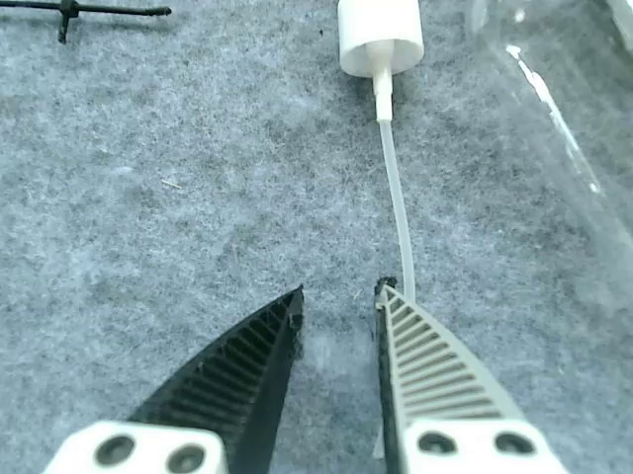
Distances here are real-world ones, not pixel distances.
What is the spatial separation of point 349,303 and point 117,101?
0.098m

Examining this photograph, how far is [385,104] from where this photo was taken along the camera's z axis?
0.124 m

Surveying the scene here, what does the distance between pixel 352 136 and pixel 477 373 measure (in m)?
0.074

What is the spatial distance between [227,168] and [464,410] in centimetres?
9.3

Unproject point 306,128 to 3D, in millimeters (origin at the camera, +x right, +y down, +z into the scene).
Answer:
(-3, -32, 135)

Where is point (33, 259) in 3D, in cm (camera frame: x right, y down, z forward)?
(-9.1, 0.8, 14.5)

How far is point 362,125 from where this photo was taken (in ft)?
0.435

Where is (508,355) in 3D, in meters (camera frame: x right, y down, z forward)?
(0.054, 0.033, 0.125)

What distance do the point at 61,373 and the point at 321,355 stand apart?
3.26 inches

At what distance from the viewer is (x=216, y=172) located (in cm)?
13.8

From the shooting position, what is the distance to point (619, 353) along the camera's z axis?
0.398 feet

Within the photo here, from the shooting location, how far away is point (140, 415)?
0.082 m

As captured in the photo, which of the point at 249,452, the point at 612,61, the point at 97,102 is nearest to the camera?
the point at 249,452

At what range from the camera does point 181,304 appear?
0.449ft

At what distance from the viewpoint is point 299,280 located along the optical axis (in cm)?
13.2

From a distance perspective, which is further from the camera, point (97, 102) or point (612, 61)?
point (97, 102)

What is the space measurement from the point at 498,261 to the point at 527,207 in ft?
0.056

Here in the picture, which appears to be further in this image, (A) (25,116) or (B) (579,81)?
(A) (25,116)

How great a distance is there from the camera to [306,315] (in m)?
0.131

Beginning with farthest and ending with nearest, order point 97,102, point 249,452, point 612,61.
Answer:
point 97,102 > point 612,61 > point 249,452

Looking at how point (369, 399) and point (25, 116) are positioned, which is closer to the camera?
point (369, 399)

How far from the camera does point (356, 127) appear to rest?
0.435 ft

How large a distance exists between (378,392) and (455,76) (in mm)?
93
